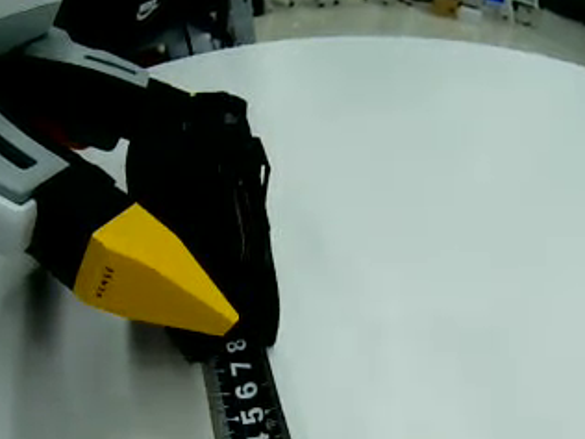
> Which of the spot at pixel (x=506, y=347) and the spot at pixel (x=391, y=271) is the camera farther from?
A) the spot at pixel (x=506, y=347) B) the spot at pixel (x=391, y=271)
B)
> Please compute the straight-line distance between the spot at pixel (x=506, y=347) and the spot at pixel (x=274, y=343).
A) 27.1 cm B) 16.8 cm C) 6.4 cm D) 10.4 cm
D)
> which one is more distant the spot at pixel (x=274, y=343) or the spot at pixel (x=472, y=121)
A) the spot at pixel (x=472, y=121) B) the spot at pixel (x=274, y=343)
A)
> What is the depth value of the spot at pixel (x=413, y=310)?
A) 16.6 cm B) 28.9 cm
A)
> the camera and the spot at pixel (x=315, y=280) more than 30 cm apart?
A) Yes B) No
B)
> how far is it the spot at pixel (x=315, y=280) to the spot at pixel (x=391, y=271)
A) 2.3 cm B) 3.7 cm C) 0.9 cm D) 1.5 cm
B)
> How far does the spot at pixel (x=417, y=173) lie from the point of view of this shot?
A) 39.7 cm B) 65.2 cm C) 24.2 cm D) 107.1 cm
C)
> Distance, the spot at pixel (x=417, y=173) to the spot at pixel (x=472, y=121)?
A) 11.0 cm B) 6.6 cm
A)
